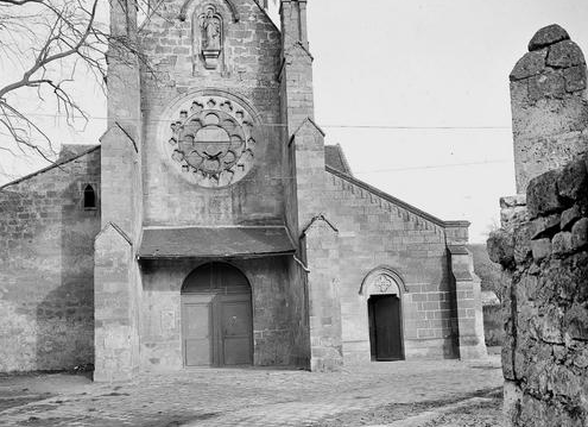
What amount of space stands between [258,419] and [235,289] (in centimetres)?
1034

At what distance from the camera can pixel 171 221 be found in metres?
19.6

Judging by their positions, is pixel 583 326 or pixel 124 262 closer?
pixel 583 326

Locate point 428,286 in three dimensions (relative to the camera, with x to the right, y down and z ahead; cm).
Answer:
(460, 249, 1952)

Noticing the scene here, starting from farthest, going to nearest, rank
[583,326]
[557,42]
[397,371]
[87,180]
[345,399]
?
[87,180], [397,371], [345,399], [557,42], [583,326]

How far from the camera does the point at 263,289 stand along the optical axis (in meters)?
19.2

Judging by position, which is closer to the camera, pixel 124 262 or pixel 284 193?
pixel 124 262

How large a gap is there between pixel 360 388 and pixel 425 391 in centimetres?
166

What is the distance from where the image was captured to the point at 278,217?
66.2 feet

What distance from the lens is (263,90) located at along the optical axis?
69.0 ft

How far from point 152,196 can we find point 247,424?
12.3 metres

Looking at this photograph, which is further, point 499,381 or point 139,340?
point 139,340

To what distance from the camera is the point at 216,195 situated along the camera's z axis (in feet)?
66.3

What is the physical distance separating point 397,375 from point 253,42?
12.9 meters

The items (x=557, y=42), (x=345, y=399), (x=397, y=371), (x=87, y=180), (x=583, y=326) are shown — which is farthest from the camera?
(x=87, y=180)

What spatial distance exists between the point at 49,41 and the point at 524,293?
13362 mm

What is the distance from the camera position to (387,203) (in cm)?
2001

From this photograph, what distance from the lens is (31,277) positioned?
18.3 meters

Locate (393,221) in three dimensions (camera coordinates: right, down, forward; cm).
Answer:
(347, 30, 1993)

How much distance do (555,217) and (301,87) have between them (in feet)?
53.7

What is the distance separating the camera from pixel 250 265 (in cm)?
1932

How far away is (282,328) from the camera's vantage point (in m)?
19.1

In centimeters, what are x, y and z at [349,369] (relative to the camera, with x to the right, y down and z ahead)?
(168, 469, 1694)
